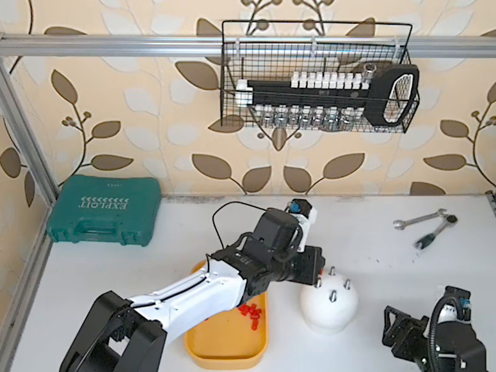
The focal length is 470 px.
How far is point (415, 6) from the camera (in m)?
0.89
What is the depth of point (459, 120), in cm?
109.5
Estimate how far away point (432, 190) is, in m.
1.26
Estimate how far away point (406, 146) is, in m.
1.15
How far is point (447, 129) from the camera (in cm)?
111.4
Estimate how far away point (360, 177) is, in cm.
122.4
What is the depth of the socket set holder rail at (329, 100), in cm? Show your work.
Real size: about 10.8 cm
Endpoints: (327, 72), (331, 128)
Apparent size = sqrt((331 - 327)^2 + (128 - 72)^2) = 56 px
Depth = focal length * real size / apparent size = 470 * 10.8 / 56 = 90.6 cm
